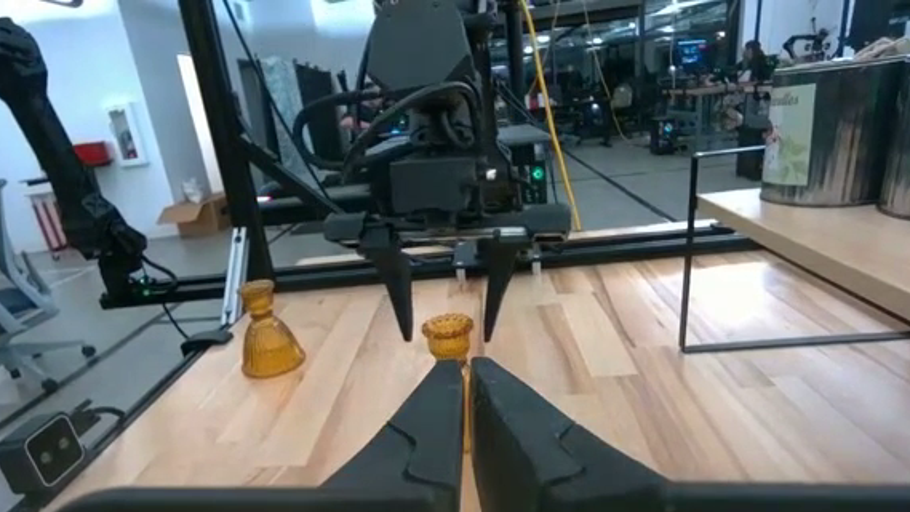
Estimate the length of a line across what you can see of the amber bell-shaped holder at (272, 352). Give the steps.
Actual size: about 9.7 cm
Edge pixels: (271, 282), (273, 374)
Apparent size = sqrt((273 - 271)^2 + (374 - 282)^2) = 92 px
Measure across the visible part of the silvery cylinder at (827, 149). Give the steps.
Actual size: about 9.0 cm
Edge pixels: (821, 205), (839, 62)
Apparent size = sqrt((839 - 821)^2 + (205 - 62)^2) = 144 px
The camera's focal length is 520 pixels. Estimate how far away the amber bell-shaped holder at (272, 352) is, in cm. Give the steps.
Depth = focal length * actual size / apparent size = 520 * 9.7 / 92 = 54.8 cm
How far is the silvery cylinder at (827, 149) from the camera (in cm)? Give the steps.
Depth = focal length * actual size / apparent size = 520 * 9.0 / 144 = 32.5 cm
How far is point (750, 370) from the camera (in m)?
0.437
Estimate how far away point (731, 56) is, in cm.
485.2
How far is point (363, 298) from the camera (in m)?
0.736
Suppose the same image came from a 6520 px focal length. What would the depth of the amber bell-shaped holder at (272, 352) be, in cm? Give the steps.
Depth = focal length * actual size / apparent size = 6520 * 9.7 / 92 = 687.4 cm
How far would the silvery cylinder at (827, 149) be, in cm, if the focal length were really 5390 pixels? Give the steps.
Depth = focal length * actual size / apparent size = 5390 * 9.0 / 144 = 336.9 cm
